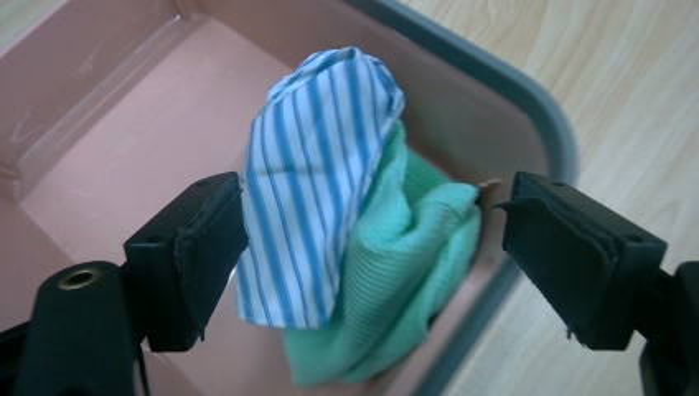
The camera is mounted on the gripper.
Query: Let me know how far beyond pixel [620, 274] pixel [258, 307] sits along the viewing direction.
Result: Close to 86 mm.
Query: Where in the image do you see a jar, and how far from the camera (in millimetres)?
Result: I can't see the jar here.
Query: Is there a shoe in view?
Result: no
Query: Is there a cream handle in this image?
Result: no
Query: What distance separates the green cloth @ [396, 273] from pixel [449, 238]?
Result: approx 29 mm
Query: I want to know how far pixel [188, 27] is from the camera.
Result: Estimated at 251 mm.
